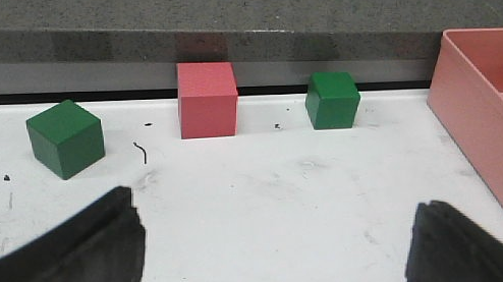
[request] i wonder if the pink cube located at (208, 94) is wider than 4 cm
[reply] yes
[request] To pick up the green cube located at (65, 134), how wide is it across?
[reply] 7.3 cm
[request] What is the distance between the camera and the pink bin located at (500, 99)?
[reply] 51.2 cm
